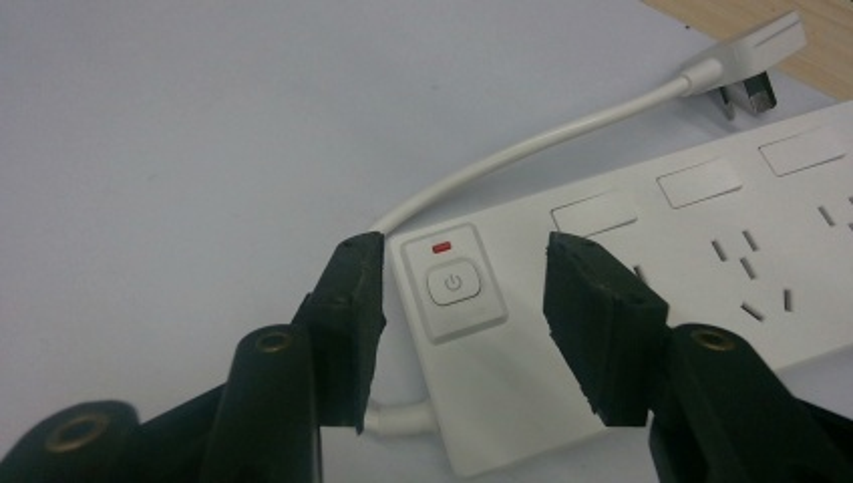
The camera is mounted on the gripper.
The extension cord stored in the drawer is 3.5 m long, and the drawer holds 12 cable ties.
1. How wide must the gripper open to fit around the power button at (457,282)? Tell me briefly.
Roughly 0.7 inches.
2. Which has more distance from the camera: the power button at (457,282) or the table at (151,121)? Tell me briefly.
Farther: the table
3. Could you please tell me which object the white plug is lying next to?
A white power strip
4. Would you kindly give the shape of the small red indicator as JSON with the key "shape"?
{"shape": "rectangle"}
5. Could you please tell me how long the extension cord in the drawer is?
The extension cord in the drawer is 3.5 m long.
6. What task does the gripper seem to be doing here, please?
Reaching toward a power button
